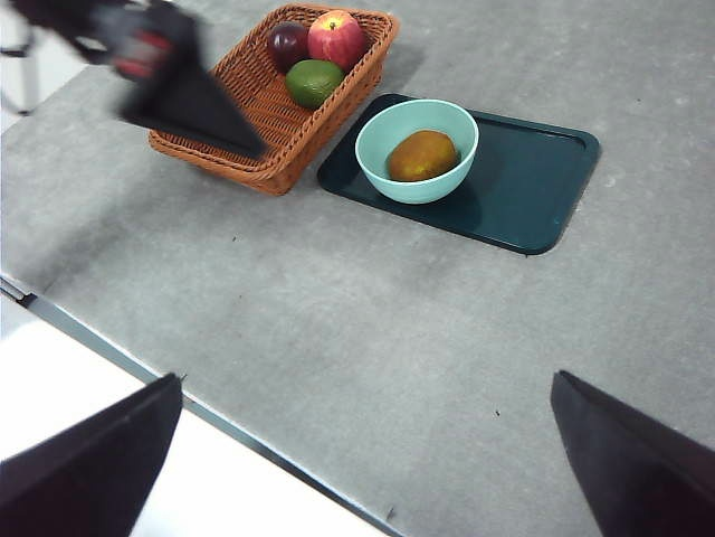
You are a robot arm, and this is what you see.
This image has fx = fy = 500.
[request] how far sideways is the plate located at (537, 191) from the tool tip
a: 16.8 centimetres to the right
b: 16.8 centimetres to the left
[reply] a
[request] Is the plate beyond where the jaws end up after a 80 centimetres advance along their pointing direction?
a: Yes
b: No
[reply] b
[request] State the distance between the gripper fingertips and the mint-teal bowl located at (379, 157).
a: 42.8 centimetres
b: 87.1 centimetres
c: 359.8 centimetres
d: 177.0 centimetres
[reply] a
[request] Where is the orange-brown fruit left-right relative to the gripper fingers, and how far?
a: 5.5 centimetres to the left
b: 5.5 centimetres to the right
[reply] b
